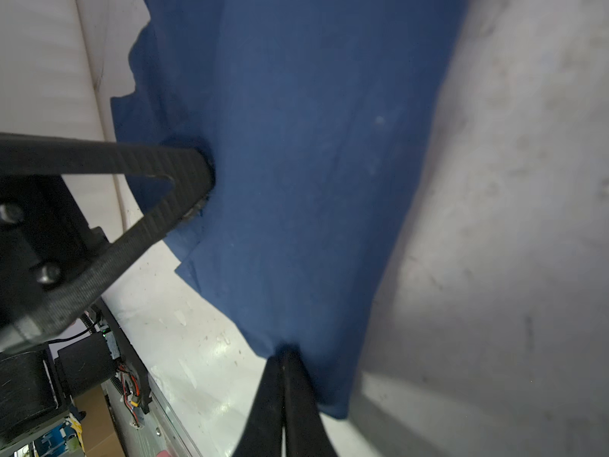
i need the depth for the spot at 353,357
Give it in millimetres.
83

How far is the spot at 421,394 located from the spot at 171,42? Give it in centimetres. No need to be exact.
13

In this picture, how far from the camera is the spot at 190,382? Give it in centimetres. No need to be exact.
19

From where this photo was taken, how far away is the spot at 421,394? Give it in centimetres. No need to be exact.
7

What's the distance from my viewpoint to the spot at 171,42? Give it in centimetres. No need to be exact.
9

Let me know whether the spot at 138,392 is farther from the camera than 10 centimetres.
Yes.

